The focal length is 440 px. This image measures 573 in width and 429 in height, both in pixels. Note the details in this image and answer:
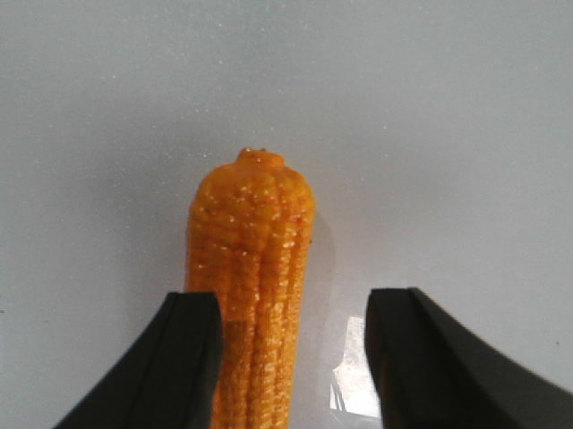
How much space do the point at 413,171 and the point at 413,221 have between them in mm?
21

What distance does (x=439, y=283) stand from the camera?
0.183m

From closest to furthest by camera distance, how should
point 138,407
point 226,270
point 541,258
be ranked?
point 138,407 → point 226,270 → point 541,258

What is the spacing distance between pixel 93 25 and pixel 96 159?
5.6 cm

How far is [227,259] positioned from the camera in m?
0.143

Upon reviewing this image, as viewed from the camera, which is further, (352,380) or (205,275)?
(352,380)

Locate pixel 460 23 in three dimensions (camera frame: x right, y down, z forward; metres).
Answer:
(0.072, -0.073, 0.180)

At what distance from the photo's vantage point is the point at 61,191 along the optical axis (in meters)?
0.190

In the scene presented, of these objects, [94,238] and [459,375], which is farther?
[94,238]

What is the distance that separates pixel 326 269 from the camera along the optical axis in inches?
7.28

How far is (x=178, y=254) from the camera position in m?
0.188

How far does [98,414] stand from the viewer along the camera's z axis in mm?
72

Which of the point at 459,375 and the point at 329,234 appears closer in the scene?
the point at 459,375

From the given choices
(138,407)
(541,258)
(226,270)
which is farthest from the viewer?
(541,258)

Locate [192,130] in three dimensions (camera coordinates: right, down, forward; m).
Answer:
(-0.038, -0.031, 0.186)

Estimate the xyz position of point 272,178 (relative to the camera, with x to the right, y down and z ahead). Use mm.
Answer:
(-4, -9, 145)

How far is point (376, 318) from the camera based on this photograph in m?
0.103

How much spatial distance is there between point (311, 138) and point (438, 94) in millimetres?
55

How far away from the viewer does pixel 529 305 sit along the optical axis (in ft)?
0.597

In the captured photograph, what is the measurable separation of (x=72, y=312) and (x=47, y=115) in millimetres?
85

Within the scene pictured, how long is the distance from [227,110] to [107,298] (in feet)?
0.312

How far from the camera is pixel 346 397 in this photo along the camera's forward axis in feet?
0.611

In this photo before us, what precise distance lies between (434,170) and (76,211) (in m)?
0.152
